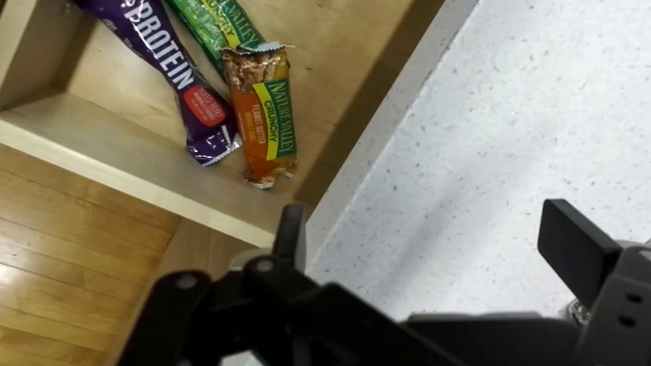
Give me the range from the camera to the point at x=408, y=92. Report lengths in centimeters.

around 22.3 cm

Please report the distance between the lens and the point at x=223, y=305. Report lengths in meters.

around 0.107 m

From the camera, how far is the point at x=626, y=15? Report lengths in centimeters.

around 21.6 cm

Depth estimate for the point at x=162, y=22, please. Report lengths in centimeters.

around 29.0 cm

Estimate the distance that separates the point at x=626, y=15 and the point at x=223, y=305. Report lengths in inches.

around 9.4 in

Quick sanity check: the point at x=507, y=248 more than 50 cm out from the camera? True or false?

false

